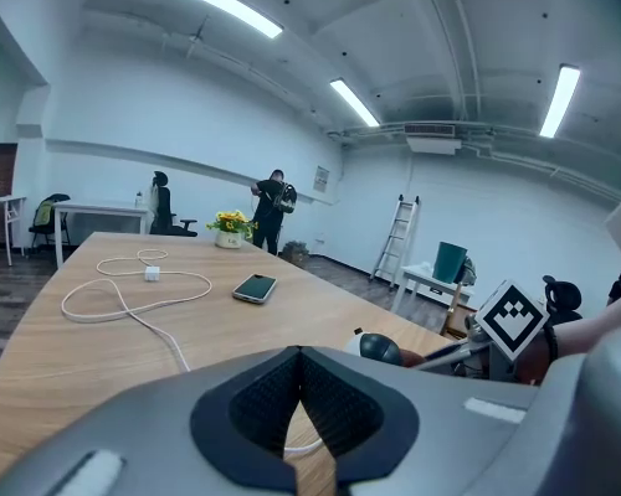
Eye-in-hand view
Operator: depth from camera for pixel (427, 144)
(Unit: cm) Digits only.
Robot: 290.4
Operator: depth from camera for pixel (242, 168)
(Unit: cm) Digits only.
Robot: 288.8
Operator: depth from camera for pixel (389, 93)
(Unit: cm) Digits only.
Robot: 257.2
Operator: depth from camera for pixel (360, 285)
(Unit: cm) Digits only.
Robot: 331.2
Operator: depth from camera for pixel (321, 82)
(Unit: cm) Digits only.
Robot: 253.5
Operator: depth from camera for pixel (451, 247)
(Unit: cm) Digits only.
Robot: 119.7
